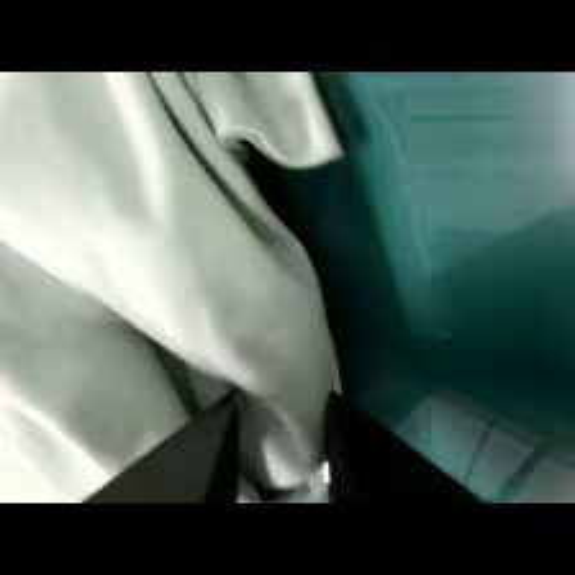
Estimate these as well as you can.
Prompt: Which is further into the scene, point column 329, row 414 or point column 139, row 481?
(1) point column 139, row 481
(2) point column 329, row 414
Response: (2)

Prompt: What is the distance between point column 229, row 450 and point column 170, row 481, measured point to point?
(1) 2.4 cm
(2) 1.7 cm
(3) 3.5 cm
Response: (3)

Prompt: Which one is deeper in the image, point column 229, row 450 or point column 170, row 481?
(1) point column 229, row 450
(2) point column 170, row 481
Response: (1)

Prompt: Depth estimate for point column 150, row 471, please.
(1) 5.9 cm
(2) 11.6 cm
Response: (2)

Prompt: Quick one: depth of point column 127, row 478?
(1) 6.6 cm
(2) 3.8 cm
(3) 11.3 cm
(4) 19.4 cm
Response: (3)

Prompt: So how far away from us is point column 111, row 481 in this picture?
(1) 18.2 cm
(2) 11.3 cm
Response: (2)

